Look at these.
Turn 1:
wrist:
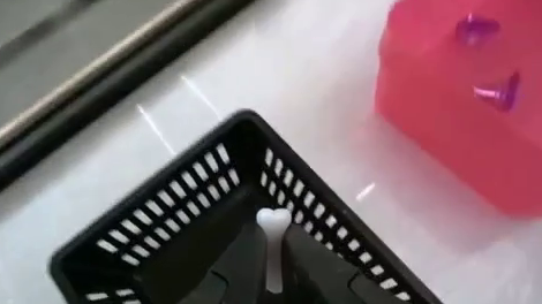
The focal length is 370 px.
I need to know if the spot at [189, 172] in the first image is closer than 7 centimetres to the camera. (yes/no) No
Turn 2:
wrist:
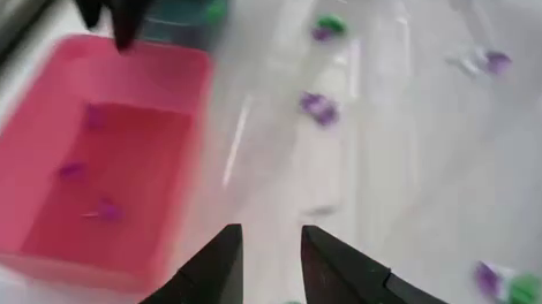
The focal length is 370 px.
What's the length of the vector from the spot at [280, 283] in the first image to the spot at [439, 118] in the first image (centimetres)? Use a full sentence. The straight-line distance between the spot at [280, 283] in the first image and the spot at [439, 118] in the first image is 13.1 centimetres.
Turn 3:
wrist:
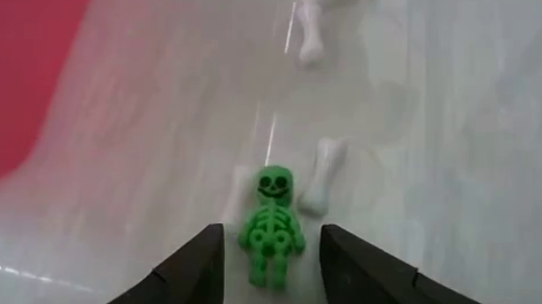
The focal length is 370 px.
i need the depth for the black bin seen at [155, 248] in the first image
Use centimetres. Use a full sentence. From the lens, the black bin seen at [155, 248] in the first image is about 18.9 centimetres away.
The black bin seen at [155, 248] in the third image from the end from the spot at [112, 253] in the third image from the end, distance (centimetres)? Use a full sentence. The black bin seen at [155, 248] in the third image from the end and the spot at [112, 253] in the third image from the end are 2.7 centimetres apart.
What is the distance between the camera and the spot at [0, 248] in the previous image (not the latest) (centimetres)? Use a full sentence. The z-distance from the camera to the spot at [0, 248] in the previous image (not the latest) is 22.7 centimetres.
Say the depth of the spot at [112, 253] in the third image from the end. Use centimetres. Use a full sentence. As far as I can tell, the spot at [112, 253] in the third image from the end is 16.6 centimetres from the camera.
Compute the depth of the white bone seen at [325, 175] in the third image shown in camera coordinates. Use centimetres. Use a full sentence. The estimated depth of the white bone seen at [325, 175] in the third image shown from the camera is 11.8 centimetres.
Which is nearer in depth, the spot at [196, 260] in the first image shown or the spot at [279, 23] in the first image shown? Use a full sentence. Looking at the spot at [196, 260] in the first image shown and the spot at [279, 23] in the first image shown, what sits nearer the lens is the spot at [196, 260] in the first image shown.
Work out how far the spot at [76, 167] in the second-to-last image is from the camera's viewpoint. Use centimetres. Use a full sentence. From where the picture was taken, the spot at [76, 167] in the second-to-last image is about 28.7 centimetres away.
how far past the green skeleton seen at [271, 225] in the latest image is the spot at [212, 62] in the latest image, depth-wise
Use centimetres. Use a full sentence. From the viewpoint, the spot at [212, 62] in the latest image is farther than the green skeleton seen at [271, 225] in the latest image by approximately 3.9 centimetres.
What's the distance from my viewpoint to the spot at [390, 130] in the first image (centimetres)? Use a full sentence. The spot at [390, 130] in the first image has a depth from the camera of 22.7 centimetres.
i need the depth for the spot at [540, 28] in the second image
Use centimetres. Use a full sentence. The spot at [540, 28] in the second image has a depth from the camera of 49.3 centimetres.
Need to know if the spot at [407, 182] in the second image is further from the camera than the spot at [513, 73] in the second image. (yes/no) No
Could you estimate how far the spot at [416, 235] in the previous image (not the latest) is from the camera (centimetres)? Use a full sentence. The camera sees the spot at [416, 235] in the previous image (not the latest) at a depth of 29.6 centimetres.
